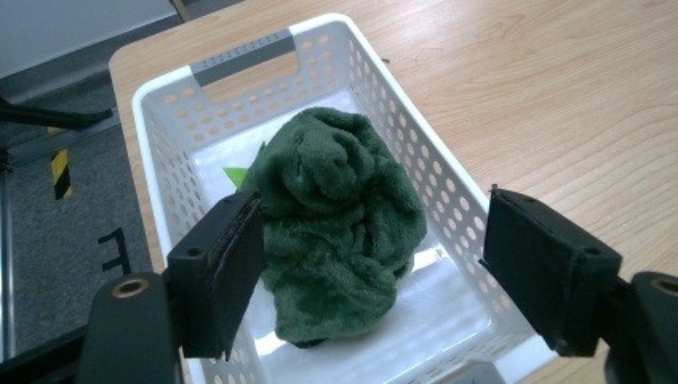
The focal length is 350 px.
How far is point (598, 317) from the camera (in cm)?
6.8
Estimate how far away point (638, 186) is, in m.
0.264
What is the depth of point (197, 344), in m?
0.070
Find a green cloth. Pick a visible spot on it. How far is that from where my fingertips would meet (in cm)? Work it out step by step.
Where the fingertips would meet: at (368, 215), depth ≈ 11.4 cm
Green cloth: at (344, 221), depth ≈ 18.9 cm
Ahead = object depth - fingertip depth = 18.9 - 11.4 = 7.5 cm
Right of the fingertips ≈ -0.7 cm
Down from the fingertips ≈ 0.9 cm
Distance = √(ahead² + right² + down²) = √(7.5² + (-0.7)² + 0.9²) = 7.6 cm
